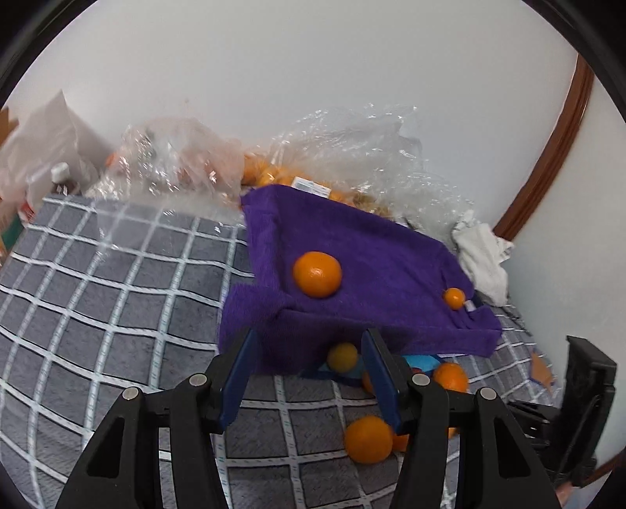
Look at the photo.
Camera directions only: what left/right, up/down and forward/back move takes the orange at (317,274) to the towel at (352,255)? 4.8 centimeters to the right, 2.4 centimeters up, 10.2 centimeters forward
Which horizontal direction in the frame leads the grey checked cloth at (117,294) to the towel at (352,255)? right
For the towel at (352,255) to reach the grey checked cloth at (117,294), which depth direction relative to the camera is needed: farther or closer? closer
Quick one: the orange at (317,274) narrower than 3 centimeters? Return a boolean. false
